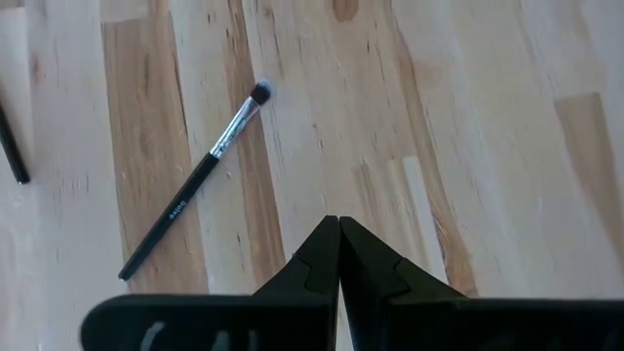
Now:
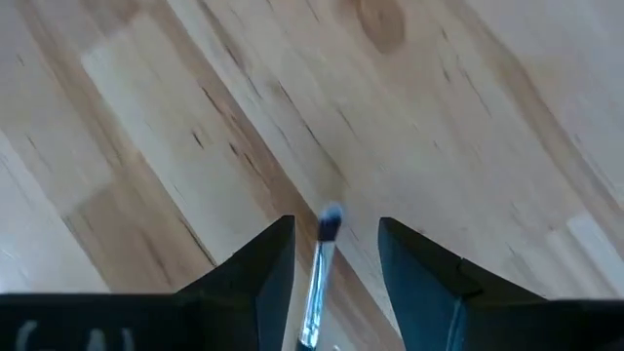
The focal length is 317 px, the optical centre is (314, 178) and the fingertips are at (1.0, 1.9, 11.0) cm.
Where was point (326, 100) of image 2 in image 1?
[294, 31]
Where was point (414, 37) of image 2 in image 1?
[359, 20]
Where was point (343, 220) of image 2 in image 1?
[272, 98]
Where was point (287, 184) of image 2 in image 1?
[248, 66]
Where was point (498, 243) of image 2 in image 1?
[357, 152]
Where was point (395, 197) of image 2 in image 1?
[308, 98]
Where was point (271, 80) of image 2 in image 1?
[267, 6]
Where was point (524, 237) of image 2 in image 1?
[374, 157]
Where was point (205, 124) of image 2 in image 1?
[216, 11]
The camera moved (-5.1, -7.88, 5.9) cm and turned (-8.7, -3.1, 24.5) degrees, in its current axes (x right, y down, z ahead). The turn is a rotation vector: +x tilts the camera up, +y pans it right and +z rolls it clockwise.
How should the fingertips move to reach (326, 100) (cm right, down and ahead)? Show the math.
Same point in image 1: (294, 31)
Lens distortion: small
Corrected for the turn = (294, 31) rotated by (8.7, 3.1, -24.5) degrees = (235, -9)
Parallax in y = -9 - 100 = -109 px
Pixels from centre = -9 - 178 = -187 px
Depth = (focal length * move down - pixels from centre * move ahead) / parallax = (317 * (-7.88) - (-187) * 5.9) / (-109) = (-2497.96 - (-1103.3)) / (-109) = -1394.66 / (-109) = 12.8 cm
Right of the camera = (x - centre x) * depth / focal length = (326 - 314) * 12.8 / 317 = 0.5 cm
Down from the camera = (y - centre y) * depth / focal length = (100 - 178) * 12.8 / 317 = -3.1 cm
Offset = (right, down, depth) - fingertips = (0.5, -3.1, 12.8) - (1.0, 1.9, 11.0) = (-0.5, -5.0, 1.8) cm
Would closing now pinch that exact spot? no
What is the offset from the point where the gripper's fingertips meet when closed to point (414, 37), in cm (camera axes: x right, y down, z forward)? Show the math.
Same point in image 1: (359, 20)
Lens distortion: small
Corrected for the turn = (359, 20) rotated by (8.7, 3.1, -24.5) degrees = (294, -54)
Parallax in x = 294 - 414 = -120 px
Pixels from centre = 294 - 314 = -20 px
Depth = (focal length * move right - pixels from centre * move ahead) / parallax = (317 * (-5.1) - (-20) * 5.9) / (-120) = (-1616.7 - (-118)) / (-120) = -1498.7 / (-120) = 12.5 cm
Right of the camera = (x - centre x) * depth / focal length = (414 - 314) * 12.5 / 317 = 3.9 cm
Down from the camera = (y - centre y) * depth / focal length = (37 - 178) * 12.5 / 317 = -5.6 cm
Offset = (right, down, depth) - fingertips = (3.9, -5.6, 12.5) - (1.0, 1.9, 11.0) = (2.9, -7.5, 1.5) cm
Would closing now pinch that exact spot? no
